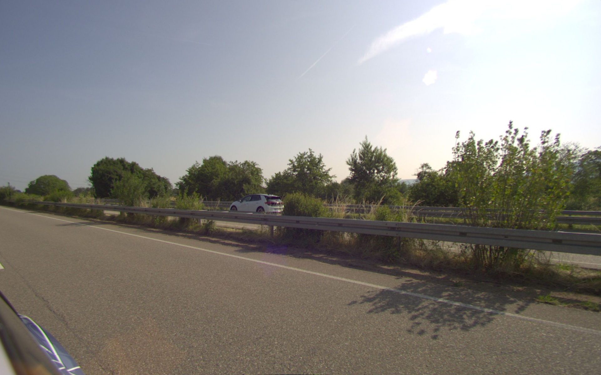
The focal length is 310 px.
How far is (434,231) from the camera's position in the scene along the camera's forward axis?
598cm

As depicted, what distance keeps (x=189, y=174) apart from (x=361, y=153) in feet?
86.2

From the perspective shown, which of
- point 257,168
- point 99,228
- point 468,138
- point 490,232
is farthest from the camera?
point 257,168

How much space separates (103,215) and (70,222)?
254 centimetres

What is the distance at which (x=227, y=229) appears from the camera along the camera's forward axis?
1207 cm

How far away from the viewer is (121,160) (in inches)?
3021

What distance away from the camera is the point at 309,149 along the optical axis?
1563 inches

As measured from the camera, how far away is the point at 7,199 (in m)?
43.1

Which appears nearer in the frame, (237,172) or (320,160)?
(320,160)

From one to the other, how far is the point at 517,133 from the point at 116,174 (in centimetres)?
7930

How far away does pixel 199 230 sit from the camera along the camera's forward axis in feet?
36.5

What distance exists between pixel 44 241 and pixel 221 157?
48994mm

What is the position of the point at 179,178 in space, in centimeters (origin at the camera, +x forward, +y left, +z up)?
(5060, 1878, 127)

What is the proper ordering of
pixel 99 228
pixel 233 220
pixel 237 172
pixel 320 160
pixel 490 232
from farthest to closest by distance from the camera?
pixel 237 172 > pixel 320 160 > pixel 99 228 > pixel 233 220 > pixel 490 232

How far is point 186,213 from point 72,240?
361cm

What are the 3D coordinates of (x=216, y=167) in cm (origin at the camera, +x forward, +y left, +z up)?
(4914, 1242, 298)

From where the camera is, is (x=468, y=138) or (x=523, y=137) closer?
(x=523, y=137)

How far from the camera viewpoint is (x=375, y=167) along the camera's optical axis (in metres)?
39.5

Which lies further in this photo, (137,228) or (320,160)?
(320,160)

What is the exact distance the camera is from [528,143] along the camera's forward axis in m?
5.71

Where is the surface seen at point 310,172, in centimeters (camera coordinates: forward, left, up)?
(3801, -183, 158)

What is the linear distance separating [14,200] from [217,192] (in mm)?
25565

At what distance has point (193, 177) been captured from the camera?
154ft
